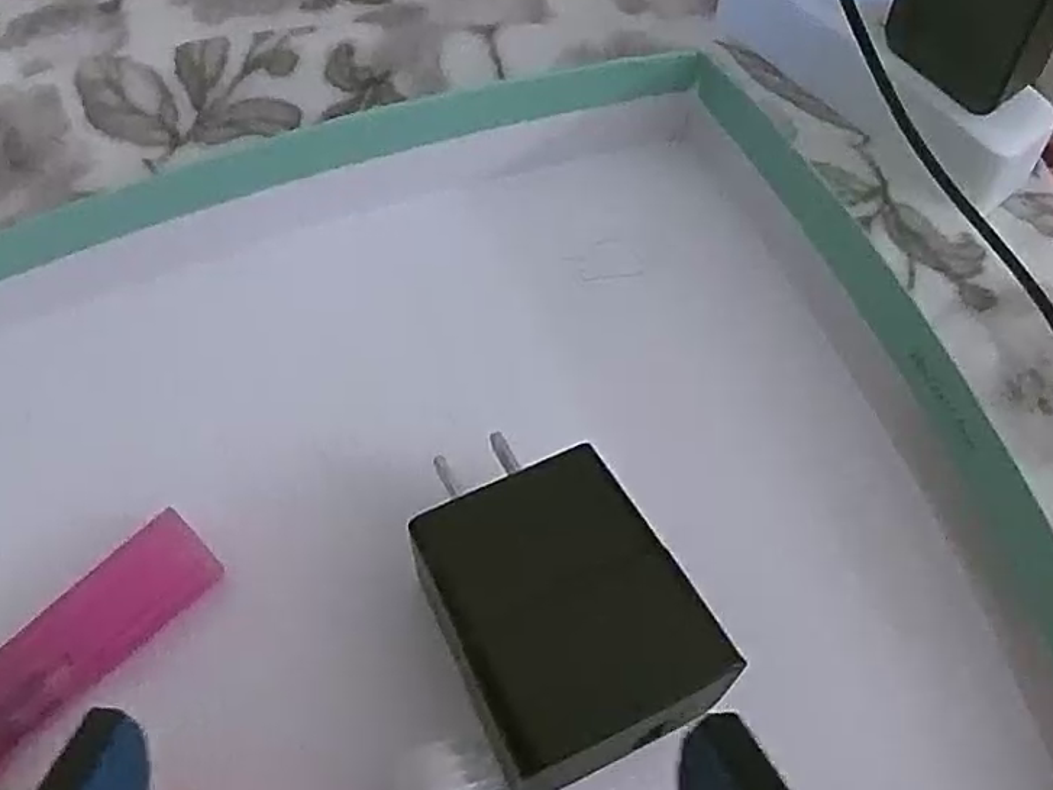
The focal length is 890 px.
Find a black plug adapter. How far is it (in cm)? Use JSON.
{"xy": [568, 622], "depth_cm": 14.3}
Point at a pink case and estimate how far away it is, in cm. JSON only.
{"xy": [70, 650], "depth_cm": 16.7}
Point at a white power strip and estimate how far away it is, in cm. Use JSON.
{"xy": [807, 6], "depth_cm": 22.8}
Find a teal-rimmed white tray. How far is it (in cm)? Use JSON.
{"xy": [293, 309], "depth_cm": 21.3}
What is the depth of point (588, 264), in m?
0.213
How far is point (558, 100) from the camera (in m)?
0.215
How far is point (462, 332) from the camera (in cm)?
20.7
